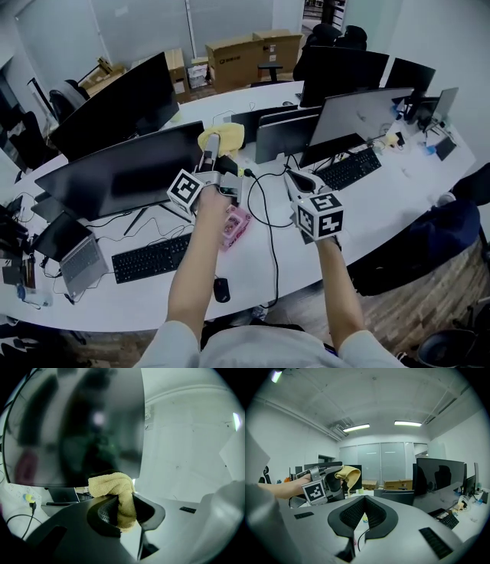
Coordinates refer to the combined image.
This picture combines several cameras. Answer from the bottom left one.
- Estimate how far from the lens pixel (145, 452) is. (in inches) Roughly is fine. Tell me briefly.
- From the lens, pixel (145, 452) is about 117 inches away.
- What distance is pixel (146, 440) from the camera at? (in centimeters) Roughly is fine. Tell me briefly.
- In this image, the depth of pixel (146, 440) is roughly 284 centimeters.
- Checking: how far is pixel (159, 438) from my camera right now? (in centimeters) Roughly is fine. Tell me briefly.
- The camera sees pixel (159, 438) at a depth of 218 centimeters.
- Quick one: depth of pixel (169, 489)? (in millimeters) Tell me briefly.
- The depth of pixel (169, 489) is 1865 millimeters.
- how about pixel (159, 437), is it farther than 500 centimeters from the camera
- No
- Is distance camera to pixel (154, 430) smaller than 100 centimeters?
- No
